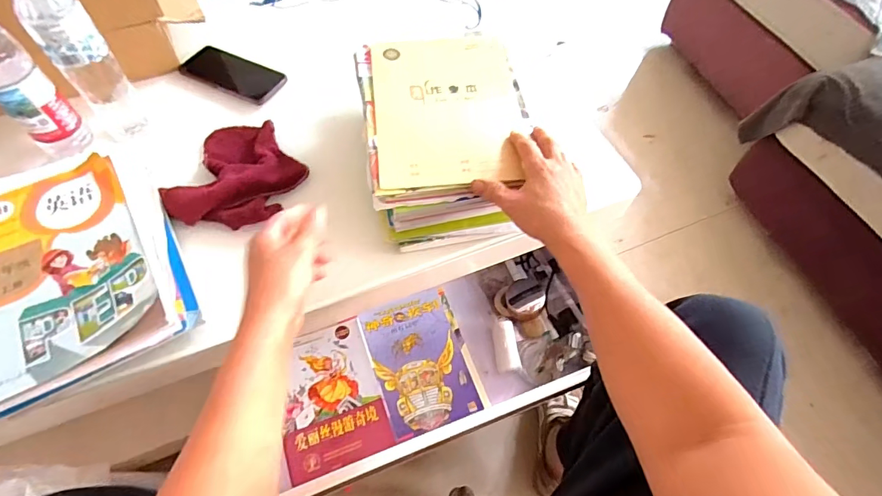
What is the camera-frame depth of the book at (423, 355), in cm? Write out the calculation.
Edge pixels: (397, 301), (444, 425)
Actual span across the line of sight ≈ 21.6 cm
Span in pixels = √((444 − 397)² + (425 − 301)²) = 133 px
Focal length ≈ 440 px
Depth = focal length × actual span ÷ span in pixels = 440 × 21.6 ÷ 133 = 71.5 cm
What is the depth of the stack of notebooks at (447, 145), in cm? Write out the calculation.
Edge pixels: (443, 38), (443, 246)
Actual span across the line of sight ≈ 27.8 cm
Span in pixels = 246 − 38 = 208 px
Depth = focal length × actual span ÷ span in pixels = 440 × 27.8 ÷ 208 = 58.8 cm
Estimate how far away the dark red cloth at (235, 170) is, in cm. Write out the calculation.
Edge pixels: (271, 120), (179, 221)
Actual span across the line of sight ≈ 18.5 cm
Span in pixels = √((271 − 179)² + (221 − 120)²) = 137 px
Depth = focal length × actual span ÷ span in pixels = 440 × 18.5 ÷ 137 = 59.4 cm
